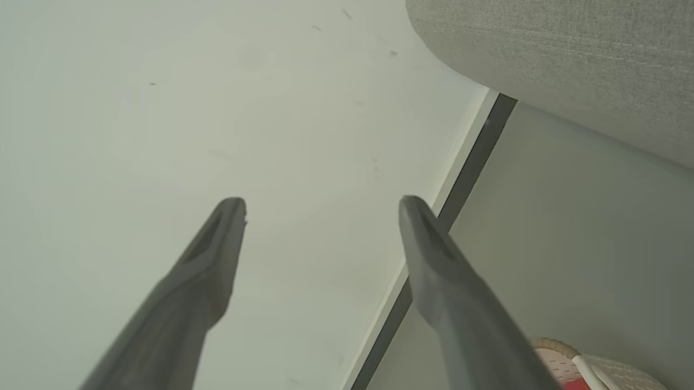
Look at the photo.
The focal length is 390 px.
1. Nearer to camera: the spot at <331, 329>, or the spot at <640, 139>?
The spot at <640, 139>, I think.
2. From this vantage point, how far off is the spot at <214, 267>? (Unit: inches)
3.2 inches from the camera.
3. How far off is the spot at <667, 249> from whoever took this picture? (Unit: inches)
About 17.1 inches.
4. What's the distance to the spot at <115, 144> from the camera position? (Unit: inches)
The camera is 23.4 inches from the spot at <115, 144>.
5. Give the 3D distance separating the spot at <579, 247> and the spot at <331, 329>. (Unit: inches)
Close to 21.6 inches.
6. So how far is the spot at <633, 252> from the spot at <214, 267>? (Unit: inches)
~21.4 inches
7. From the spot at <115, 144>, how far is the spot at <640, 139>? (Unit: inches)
approx 25.7 inches
